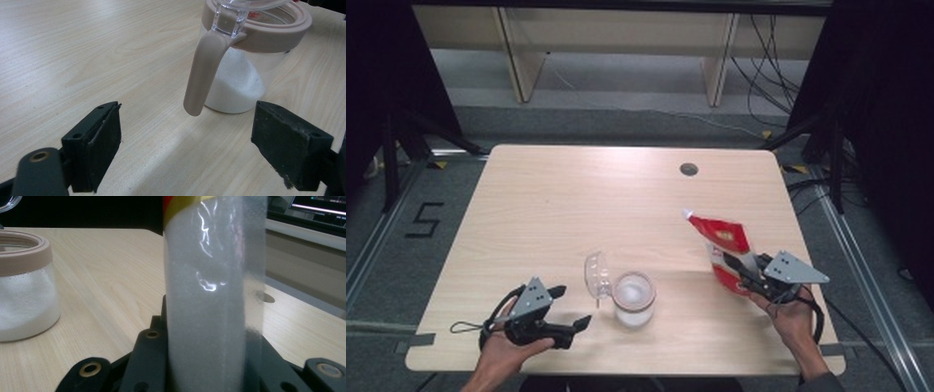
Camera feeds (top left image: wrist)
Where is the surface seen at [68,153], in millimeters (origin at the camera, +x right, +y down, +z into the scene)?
(-37, 20, 63)

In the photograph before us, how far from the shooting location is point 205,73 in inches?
4.69

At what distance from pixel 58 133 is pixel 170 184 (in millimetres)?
106

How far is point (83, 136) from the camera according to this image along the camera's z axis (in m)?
0.063

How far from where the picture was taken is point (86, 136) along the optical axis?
6.4cm

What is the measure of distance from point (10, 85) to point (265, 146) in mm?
238

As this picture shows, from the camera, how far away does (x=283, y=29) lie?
0.115m

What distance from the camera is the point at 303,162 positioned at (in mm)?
65

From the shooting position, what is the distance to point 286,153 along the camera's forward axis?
7.2 centimetres

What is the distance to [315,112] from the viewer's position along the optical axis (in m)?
0.193

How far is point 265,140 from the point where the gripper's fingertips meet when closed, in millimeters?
47

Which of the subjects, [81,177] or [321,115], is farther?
[321,115]

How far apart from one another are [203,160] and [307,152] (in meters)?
0.094

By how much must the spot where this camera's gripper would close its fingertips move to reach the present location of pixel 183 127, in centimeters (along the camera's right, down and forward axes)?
(0.1, 2.0, 5.5)

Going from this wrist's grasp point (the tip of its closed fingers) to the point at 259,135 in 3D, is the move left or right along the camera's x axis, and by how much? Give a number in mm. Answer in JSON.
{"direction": "right", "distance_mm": 34}

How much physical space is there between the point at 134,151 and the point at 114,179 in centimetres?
2.5

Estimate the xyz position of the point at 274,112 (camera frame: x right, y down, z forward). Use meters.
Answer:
(0.047, 0.006, 0.081)

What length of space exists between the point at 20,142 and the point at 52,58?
0.371ft

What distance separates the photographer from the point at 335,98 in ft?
0.688

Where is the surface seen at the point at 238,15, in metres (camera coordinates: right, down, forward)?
(0.039, -0.050, 0.106)

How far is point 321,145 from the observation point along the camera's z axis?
0.204 ft

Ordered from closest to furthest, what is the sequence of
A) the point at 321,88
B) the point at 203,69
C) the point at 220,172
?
the point at 203,69 < the point at 220,172 < the point at 321,88

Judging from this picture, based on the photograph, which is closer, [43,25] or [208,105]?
[208,105]

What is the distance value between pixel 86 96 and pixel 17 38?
154 millimetres

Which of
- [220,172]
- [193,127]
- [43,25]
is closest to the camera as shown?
[220,172]

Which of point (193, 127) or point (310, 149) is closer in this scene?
point (310, 149)

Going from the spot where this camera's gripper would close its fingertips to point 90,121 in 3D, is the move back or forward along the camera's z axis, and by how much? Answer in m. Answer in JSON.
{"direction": "back", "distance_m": 0.040}
